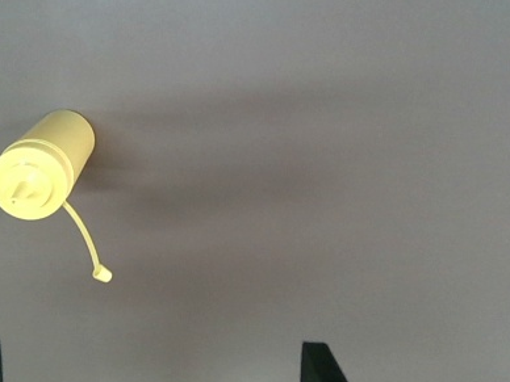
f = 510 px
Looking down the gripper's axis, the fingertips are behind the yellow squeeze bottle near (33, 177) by 0.240 m.
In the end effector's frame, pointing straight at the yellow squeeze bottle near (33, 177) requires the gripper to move up.
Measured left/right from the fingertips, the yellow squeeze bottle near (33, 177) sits 0.109 m to the left.
